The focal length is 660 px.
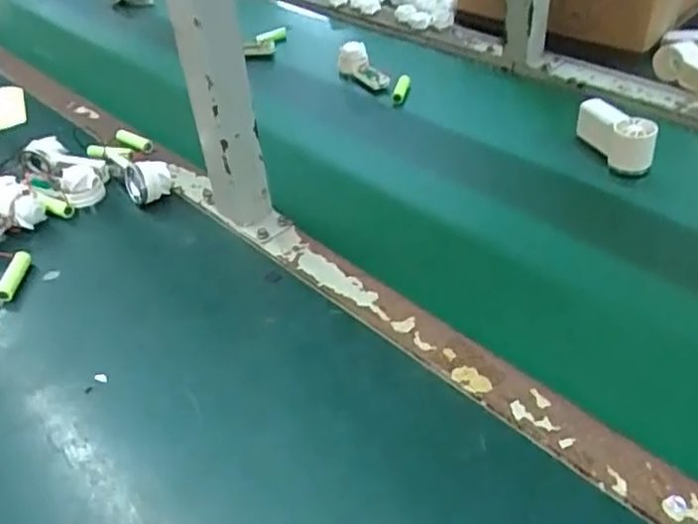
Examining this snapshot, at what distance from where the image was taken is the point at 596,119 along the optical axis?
2.145ft

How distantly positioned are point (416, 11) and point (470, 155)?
30.7 centimetres

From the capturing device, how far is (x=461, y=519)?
387mm

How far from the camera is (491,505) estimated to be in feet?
1.28

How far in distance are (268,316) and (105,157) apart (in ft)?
1.10

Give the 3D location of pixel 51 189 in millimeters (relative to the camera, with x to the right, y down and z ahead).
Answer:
(-312, -76, 695)

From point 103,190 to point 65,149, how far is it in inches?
3.63

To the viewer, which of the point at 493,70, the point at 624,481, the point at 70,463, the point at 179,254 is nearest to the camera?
the point at 624,481

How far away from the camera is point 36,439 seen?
0.48 metres

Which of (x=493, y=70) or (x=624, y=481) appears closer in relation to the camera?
(x=624, y=481)

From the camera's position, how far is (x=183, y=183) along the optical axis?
0.70 m

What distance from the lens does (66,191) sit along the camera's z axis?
68.7cm

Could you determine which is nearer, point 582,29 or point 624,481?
point 624,481

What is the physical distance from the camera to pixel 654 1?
0.75 meters

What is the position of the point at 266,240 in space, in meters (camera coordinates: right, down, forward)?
(-0.076, -0.020, 0.610)

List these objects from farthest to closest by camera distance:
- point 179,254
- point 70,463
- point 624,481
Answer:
point 179,254
point 70,463
point 624,481

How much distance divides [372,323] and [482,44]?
52.4 centimetres

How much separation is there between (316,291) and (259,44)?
54.4 centimetres

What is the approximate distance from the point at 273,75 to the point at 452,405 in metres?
0.59

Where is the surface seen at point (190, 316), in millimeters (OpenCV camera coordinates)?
(-130, 44, 546)

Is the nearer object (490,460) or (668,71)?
(490,460)

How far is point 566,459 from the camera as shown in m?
0.41

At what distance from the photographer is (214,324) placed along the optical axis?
53.6 cm
